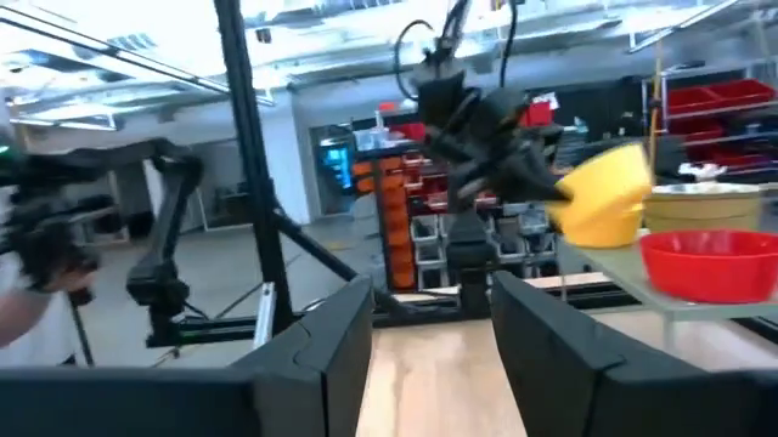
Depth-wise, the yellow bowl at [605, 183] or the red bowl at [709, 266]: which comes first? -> The red bowl.
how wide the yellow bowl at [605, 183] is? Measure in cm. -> 8.9 centimetres.
